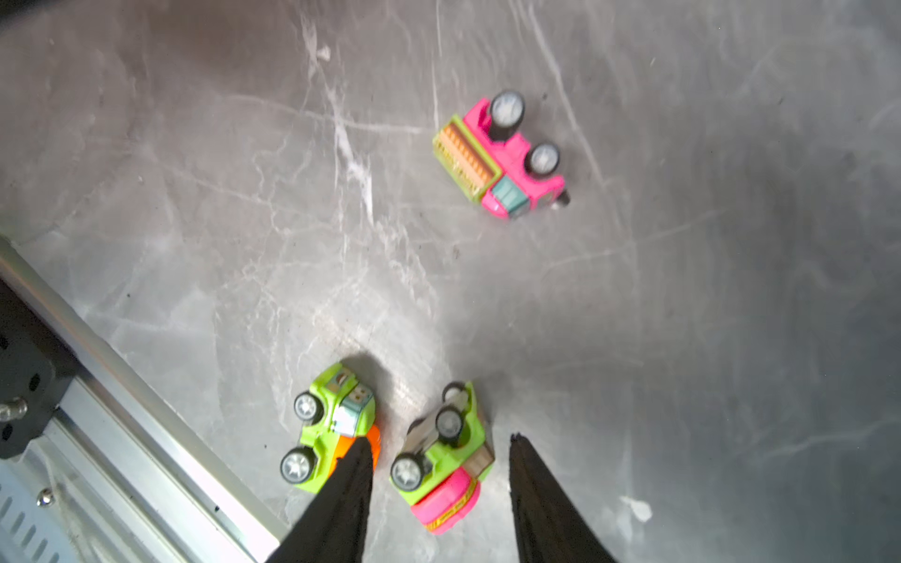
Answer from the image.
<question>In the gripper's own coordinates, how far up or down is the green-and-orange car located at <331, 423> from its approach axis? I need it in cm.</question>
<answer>Down 2.5 cm.</answer>
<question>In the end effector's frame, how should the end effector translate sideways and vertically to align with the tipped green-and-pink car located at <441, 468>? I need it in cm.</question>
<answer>Right 0.2 cm; down 3.4 cm.</answer>
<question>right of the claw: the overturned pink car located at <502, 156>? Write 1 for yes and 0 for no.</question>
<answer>1</answer>
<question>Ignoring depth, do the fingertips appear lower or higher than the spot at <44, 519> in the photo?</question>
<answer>Higher.</answer>
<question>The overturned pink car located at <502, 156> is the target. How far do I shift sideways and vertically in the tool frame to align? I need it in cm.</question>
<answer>Right 2.6 cm; up 7.0 cm.</answer>
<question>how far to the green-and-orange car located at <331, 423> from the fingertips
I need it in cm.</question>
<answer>5.9 cm.</answer>
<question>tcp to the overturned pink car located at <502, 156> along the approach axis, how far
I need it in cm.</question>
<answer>6.5 cm.</answer>
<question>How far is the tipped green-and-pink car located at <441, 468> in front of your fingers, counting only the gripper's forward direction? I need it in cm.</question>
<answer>1.8 cm.</answer>
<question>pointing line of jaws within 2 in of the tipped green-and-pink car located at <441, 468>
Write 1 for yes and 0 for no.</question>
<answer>1</answer>
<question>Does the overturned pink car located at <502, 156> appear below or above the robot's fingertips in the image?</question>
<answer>Above.</answer>
